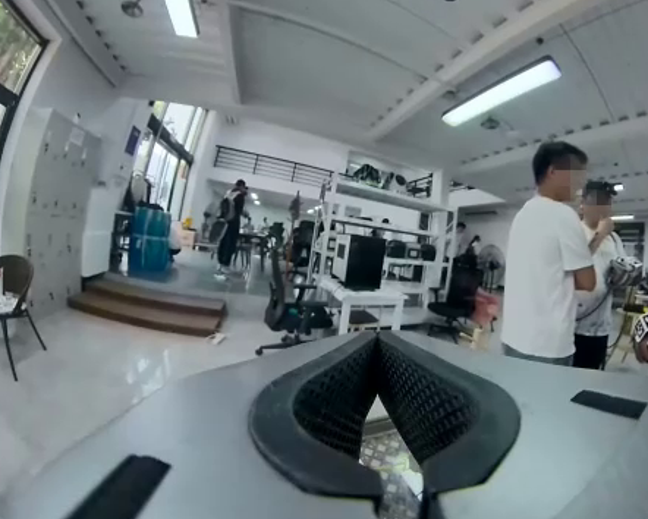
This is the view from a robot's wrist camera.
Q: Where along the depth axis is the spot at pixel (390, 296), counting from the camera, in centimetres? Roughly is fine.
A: It's roughly 178 centimetres from the lens.
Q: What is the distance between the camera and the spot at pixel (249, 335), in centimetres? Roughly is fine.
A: Looks like 229 centimetres.
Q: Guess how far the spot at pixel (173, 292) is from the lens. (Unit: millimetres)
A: The depth is 2504 millimetres.
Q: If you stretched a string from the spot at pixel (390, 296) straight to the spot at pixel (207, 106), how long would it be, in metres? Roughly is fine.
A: Just about 3.08 metres.
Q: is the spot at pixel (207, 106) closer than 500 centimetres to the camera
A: Yes.
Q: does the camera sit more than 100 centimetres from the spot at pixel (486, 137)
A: Yes.
